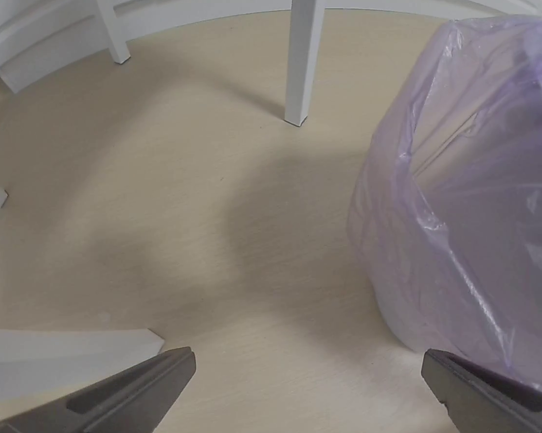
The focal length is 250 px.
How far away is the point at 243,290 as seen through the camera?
10.26 inches

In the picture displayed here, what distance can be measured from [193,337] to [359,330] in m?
0.175

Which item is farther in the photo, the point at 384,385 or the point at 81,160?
the point at 81,160

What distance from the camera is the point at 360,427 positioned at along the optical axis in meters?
0.200

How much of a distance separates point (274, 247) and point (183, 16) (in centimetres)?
50.9

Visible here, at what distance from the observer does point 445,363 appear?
0.212 ft

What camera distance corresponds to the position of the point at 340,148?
0.328m

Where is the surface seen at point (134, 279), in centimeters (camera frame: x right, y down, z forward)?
(-15.6, 6.9, 26.7)

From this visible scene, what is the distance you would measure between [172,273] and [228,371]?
0.120 meters

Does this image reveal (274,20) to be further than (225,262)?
Yes

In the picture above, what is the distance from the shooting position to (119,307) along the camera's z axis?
255 millimetres

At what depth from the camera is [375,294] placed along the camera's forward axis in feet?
0.824

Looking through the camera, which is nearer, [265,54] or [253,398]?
[253,398]

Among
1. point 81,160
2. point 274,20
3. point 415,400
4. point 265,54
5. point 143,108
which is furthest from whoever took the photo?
point 274,20

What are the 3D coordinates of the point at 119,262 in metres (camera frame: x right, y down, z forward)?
(-0.179, 0.051, 0.275)

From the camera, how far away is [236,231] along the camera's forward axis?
28.6 centimetres

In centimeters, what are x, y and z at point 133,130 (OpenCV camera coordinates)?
(-20.6, -12.8, 34.8)

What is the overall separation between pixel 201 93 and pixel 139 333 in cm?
33.8

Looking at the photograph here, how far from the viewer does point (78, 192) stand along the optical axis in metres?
0.312

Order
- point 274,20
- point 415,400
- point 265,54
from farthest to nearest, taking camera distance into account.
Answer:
point 274,20 → point 265,54 → point 415,400

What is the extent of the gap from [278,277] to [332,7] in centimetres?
61.4

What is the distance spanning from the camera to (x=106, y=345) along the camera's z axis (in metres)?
0.154

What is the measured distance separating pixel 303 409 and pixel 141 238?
260 mm
